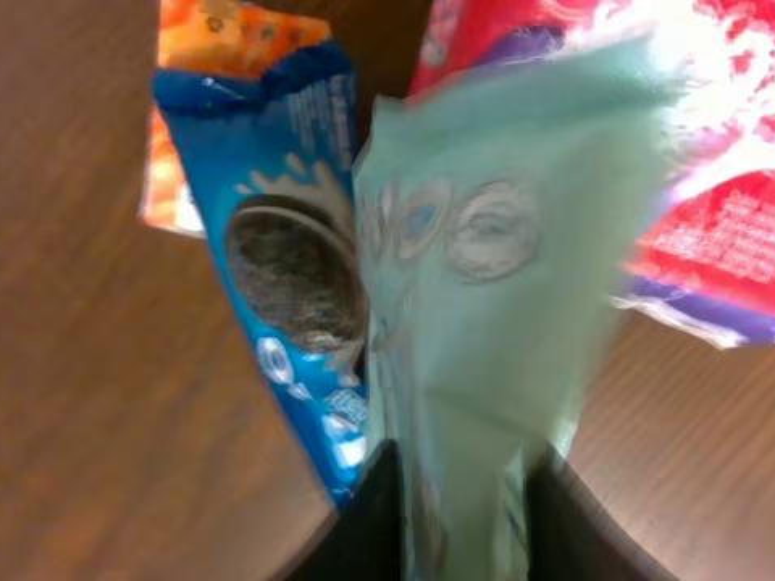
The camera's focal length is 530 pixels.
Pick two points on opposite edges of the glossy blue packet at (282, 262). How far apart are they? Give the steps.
True size ≈ 13.5 cm
Endpoints: (252, 79), (318, 475)
Apparent size = √((318 - 252)² + (475 - 79)²) = 401 px
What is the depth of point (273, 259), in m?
0.160
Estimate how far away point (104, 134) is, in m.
0.193
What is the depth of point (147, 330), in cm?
19.9
